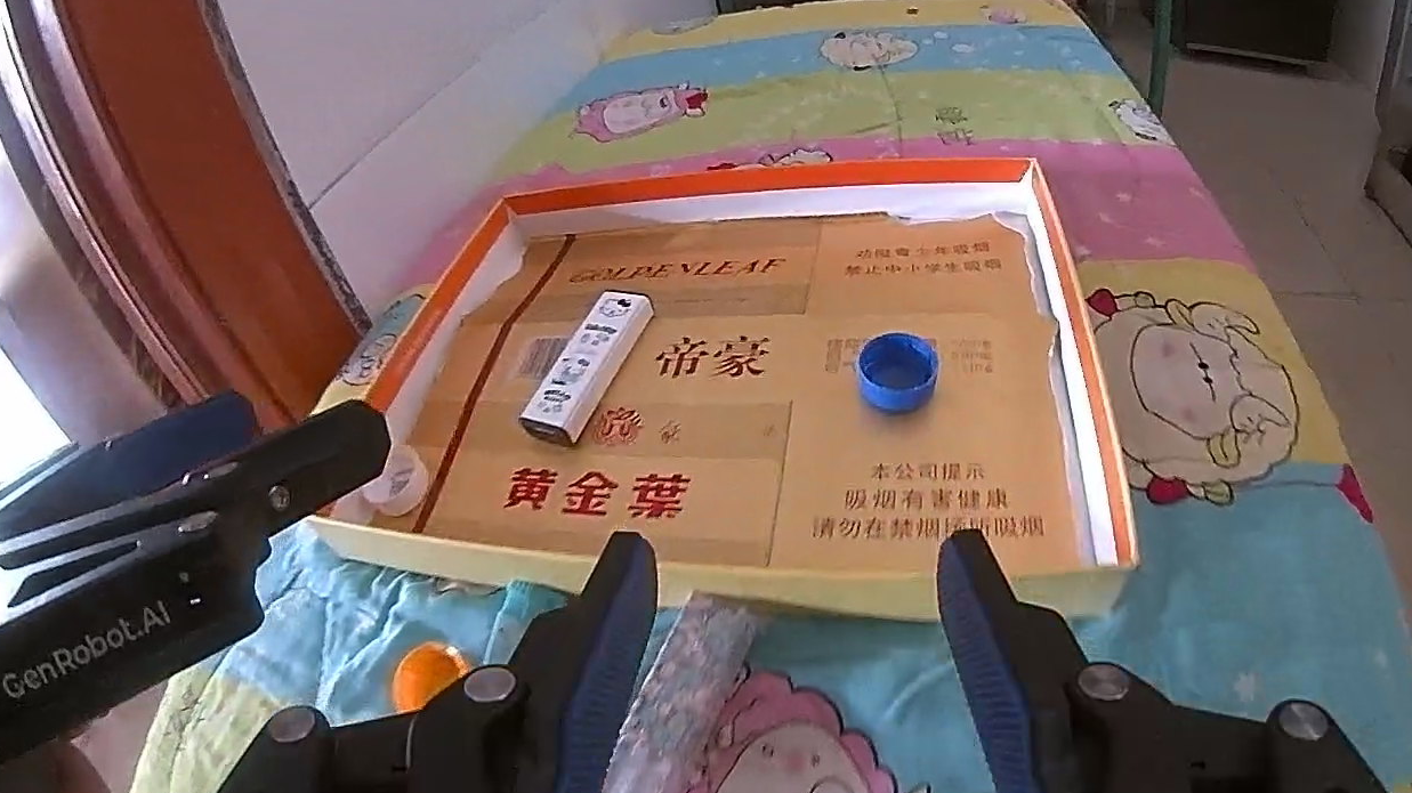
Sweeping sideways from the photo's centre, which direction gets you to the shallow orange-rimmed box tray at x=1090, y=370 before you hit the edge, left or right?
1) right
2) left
1) right

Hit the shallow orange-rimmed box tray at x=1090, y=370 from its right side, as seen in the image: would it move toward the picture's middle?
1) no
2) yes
2) yes

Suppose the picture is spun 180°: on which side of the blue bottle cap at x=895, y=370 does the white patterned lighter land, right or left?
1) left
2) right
2) right

